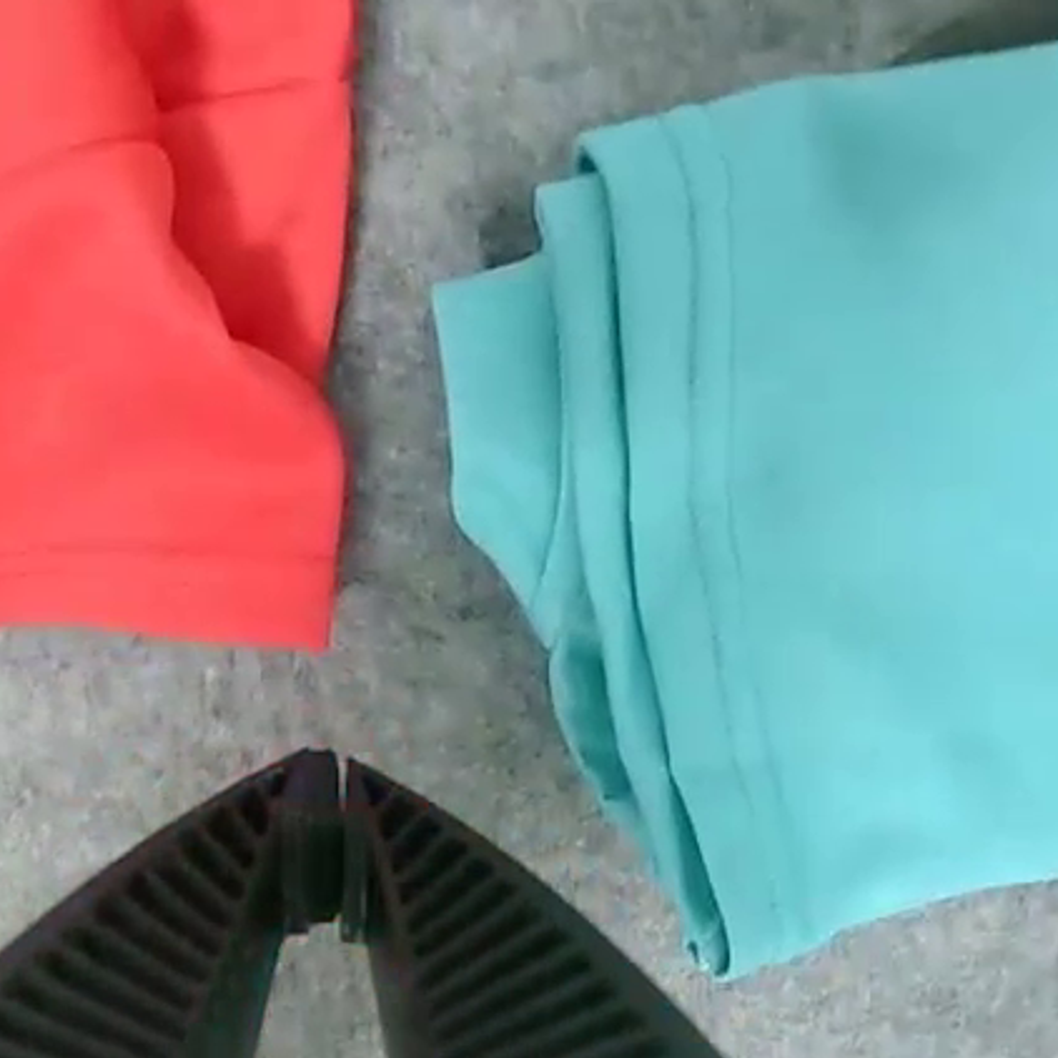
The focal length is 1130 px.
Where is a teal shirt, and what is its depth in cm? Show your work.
Location: (821, 407)
Edge pixels: (795, 80), (917, 906)
Apparent size = √((917 - 795)² + (906 - 80)²) = 835 px
Real size ≈ 14.2 cm
Depth = focal length · real size / apparent size = 1130 · 14.2 / 835 = 19.2 cm
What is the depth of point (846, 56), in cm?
19.8
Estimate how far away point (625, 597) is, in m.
0.19
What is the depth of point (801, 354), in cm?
17.8
